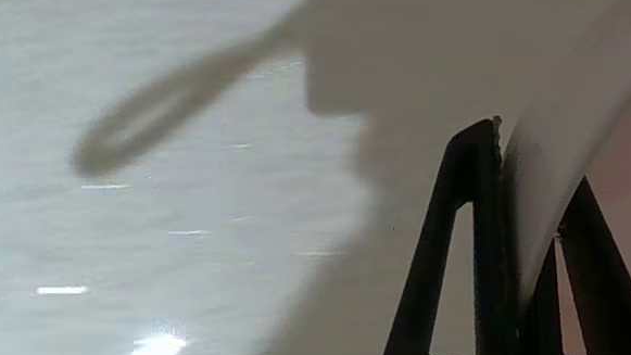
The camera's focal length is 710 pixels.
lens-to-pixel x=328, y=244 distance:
24 cm
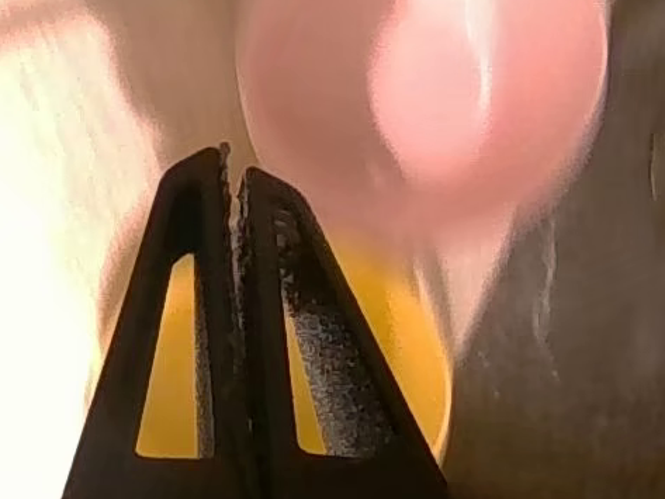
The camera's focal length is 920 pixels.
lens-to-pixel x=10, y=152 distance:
30 cm
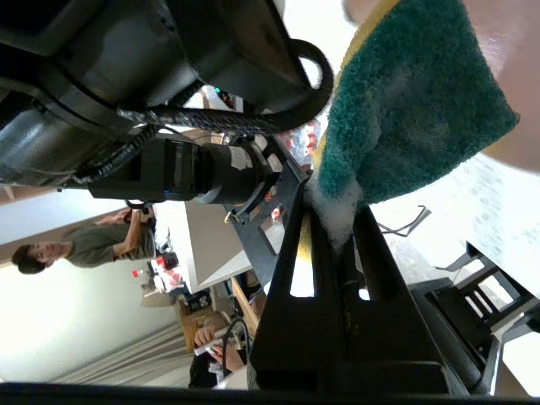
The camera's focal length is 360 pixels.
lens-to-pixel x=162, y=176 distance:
42 cm
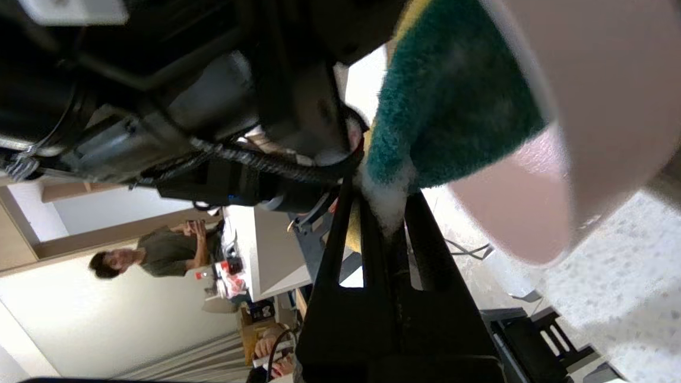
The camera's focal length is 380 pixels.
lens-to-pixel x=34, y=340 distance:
335 cm
